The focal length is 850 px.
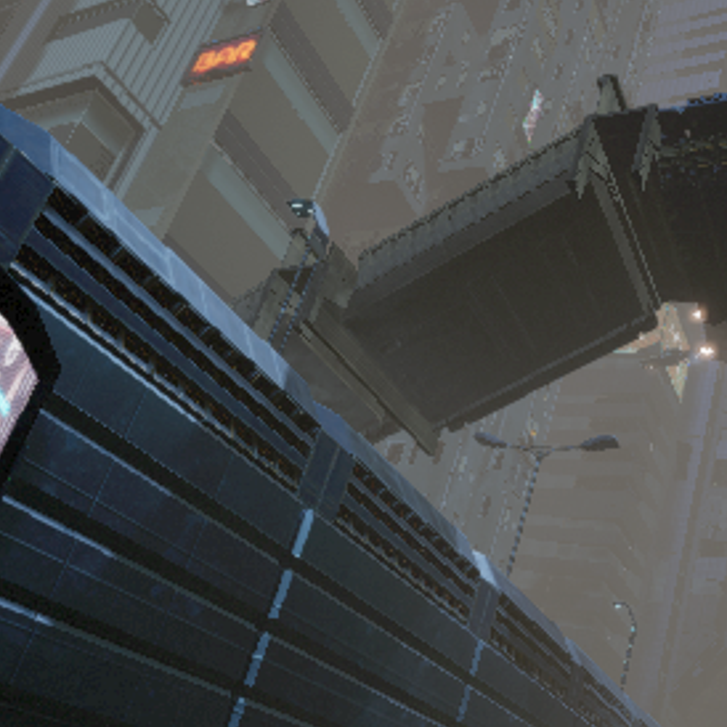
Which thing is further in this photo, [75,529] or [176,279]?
[176,279]

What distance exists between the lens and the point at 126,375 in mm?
9982

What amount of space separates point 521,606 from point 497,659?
252 centimetres

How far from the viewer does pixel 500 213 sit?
1798cm

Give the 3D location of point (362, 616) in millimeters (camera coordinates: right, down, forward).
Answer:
(-17, 4066, 13193)

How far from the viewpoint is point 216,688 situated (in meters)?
10.7

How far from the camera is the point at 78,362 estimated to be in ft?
31.2

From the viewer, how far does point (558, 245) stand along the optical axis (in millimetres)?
18105

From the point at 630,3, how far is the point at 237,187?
142 ft

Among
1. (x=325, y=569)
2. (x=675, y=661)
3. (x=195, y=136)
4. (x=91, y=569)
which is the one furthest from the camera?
(x=675, y=661)

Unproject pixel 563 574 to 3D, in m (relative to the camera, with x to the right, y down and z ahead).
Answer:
(16.11, 16.96, 65.05)

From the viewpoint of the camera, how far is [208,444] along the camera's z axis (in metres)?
10.9

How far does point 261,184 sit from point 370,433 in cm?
1720

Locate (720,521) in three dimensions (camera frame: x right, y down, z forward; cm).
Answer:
(3247, 1422, 7246)

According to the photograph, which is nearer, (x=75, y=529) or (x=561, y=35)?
(x=75, y=529)

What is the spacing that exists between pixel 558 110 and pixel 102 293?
157 feet

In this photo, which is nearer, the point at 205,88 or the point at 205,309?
the point at 205,309

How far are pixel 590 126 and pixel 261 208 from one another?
21862 mm

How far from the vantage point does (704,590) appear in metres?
69.8

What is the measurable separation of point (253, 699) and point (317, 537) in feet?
8.01

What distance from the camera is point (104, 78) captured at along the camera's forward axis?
34726mm

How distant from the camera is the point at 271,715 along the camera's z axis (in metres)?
11.4

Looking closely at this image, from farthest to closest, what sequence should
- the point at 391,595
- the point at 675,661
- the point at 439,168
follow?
1. the point at 675,661
2. the point at 439,168
3. the point at 391,595
